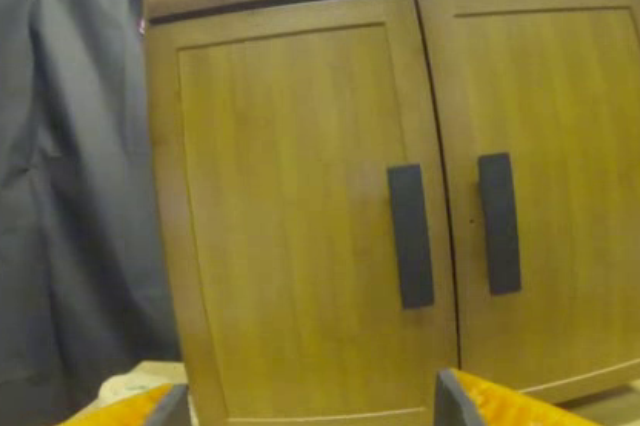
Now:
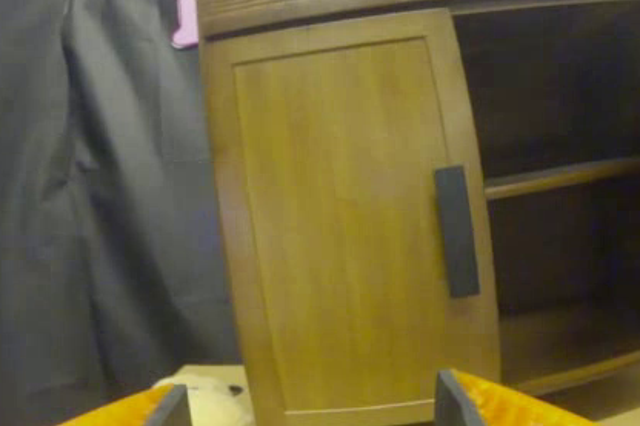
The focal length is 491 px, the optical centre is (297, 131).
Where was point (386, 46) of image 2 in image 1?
[342, 33]
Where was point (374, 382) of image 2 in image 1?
[320, 390]
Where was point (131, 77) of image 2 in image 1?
[97, 64]
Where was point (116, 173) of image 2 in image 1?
[78, 161]
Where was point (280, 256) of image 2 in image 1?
[220, 254]
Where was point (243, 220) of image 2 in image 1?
[181, 215]
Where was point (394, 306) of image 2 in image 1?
[341, 312]
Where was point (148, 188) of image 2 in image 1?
[111, 177]
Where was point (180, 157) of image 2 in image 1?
[144, 146]
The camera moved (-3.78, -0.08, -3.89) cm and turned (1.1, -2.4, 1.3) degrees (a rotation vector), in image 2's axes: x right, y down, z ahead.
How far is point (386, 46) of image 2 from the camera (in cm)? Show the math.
Match in image 1: (342, 33)
Lens distortion: too large to triangulate
Depth ≈ 55.0 cm
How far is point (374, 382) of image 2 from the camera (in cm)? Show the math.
Match in image 1: (320, 390)
Lens distortion: too large to triangulate
Depth ≈ 50.6 cm
